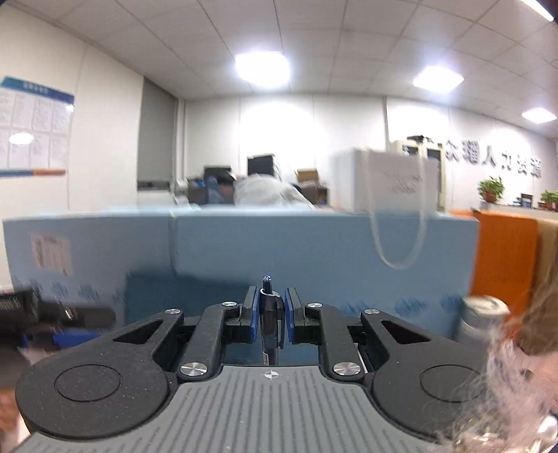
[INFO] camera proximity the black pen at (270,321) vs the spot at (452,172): The black pen at (270,321).
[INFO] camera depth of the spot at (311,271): 33 cm.
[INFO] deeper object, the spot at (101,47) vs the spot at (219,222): The spot at (101,47).
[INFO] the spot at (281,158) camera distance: 374 cm.
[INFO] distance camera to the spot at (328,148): 362 cm.
